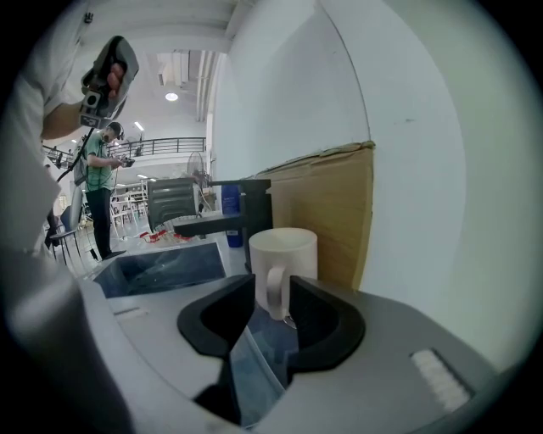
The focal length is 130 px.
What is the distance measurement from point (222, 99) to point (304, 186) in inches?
62.74

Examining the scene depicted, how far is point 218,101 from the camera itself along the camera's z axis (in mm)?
1379

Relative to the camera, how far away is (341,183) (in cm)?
13.1

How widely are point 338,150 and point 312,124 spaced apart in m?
0.119

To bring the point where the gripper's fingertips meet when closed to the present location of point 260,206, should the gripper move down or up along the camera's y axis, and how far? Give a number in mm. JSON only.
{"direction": "up", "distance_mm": 65}

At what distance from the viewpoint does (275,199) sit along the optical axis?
27.8 cm

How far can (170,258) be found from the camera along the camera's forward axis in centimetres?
30.3

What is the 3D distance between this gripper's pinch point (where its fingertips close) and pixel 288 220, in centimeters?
14.5

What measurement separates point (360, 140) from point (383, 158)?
4.1 cm

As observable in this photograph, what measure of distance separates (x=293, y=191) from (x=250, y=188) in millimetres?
72

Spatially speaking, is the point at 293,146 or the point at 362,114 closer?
the point at 362,114

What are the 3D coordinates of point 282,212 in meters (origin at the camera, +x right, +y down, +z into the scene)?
(0.018, -0.003, 0.256)

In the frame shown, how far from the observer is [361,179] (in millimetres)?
110

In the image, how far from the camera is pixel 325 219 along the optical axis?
0.522 ft

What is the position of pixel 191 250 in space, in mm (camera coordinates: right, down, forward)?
(-242, 108, 332)

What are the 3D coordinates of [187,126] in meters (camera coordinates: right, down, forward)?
(-4.067, -4.134, 4.704)

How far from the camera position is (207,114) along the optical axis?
4.362 metres

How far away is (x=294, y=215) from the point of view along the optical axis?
0.718 feet

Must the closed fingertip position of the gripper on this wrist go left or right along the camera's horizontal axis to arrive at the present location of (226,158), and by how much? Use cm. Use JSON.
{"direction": "left", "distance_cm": 38.6}

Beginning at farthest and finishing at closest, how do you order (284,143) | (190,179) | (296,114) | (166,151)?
(166,151) → (190,179) → (284,143) → (296,114)

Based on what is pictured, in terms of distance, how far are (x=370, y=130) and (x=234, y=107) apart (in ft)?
2.872

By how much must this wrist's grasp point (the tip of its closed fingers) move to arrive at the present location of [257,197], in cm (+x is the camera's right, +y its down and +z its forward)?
(-1.8, -7.7, 8.8)

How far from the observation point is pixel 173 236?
2.326 ft

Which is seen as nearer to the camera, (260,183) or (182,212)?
(260,183)

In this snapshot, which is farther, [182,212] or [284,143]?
[182,212]

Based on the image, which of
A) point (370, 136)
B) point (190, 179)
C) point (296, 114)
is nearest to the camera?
point (370, 136)

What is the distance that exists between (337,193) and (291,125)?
212 millimetres
